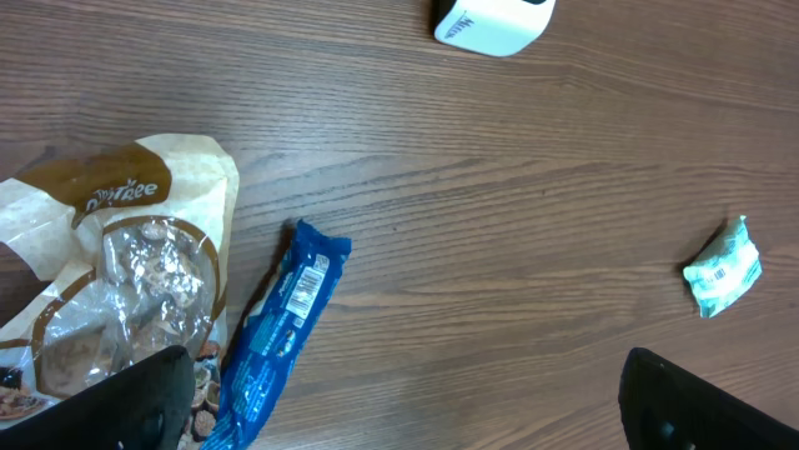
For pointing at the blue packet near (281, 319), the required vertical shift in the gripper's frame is down.
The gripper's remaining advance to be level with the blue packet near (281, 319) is 16.2 centimeters.
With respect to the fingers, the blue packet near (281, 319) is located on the left.
